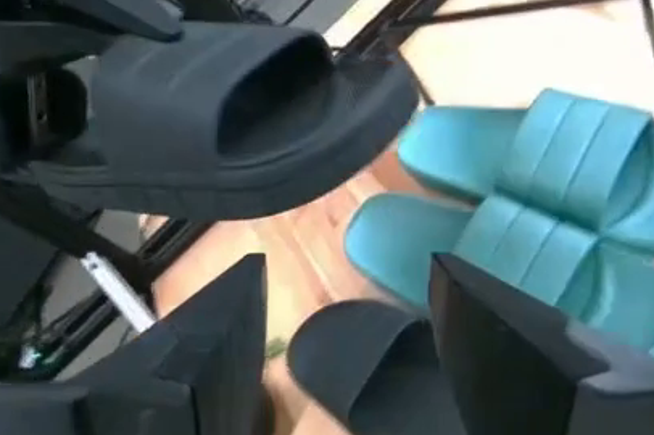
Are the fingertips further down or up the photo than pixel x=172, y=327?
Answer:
In the photo, the fingertips appear further up.
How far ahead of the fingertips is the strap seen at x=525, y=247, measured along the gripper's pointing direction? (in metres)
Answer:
0.205 metres more.
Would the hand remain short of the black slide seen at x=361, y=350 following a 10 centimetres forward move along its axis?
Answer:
yes
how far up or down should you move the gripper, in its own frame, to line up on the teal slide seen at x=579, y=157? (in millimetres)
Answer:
Move the gripper 49 millimetres down.
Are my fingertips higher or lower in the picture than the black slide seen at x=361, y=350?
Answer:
The fingertips are higher in the picture.
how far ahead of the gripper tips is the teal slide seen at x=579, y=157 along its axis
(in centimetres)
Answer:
23.9 centimetres or so.
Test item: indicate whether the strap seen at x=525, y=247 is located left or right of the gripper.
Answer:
From what I can see, right.
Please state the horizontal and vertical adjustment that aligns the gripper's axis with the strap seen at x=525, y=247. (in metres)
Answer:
It's 0.132 metres right and 0.099 metres down.
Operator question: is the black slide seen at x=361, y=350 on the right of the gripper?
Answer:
yes
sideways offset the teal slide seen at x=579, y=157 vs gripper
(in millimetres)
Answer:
Best guess: 174 millimetres right.
